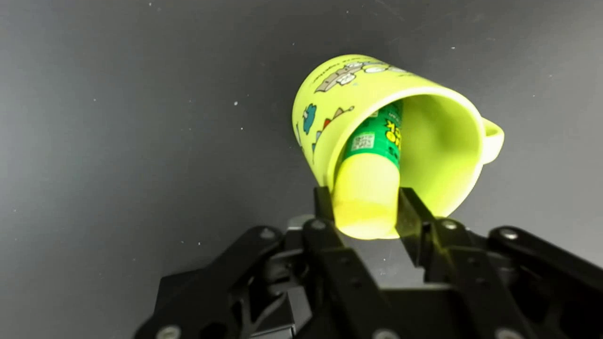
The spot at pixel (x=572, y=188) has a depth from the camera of 0.36 m.
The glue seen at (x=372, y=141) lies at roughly 0.18 m from the camera.
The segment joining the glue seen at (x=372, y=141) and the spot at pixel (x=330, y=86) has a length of 0.04 m.
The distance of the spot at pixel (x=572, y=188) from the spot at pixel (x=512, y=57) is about 0.18 m.
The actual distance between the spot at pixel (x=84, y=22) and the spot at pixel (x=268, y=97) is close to 0.11 m.
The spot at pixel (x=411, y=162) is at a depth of 0.22 m.
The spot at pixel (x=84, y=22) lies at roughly 0.20 m from the camera.
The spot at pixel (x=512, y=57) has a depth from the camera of 0.27 m.
